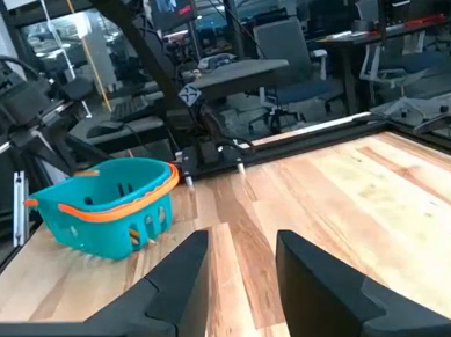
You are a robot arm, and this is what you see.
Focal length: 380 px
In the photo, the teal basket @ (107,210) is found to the left of the gripper.
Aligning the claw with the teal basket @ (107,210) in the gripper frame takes 5.4 in to the left and 5.5 in down.
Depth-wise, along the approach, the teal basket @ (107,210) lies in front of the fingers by 12.8 in.
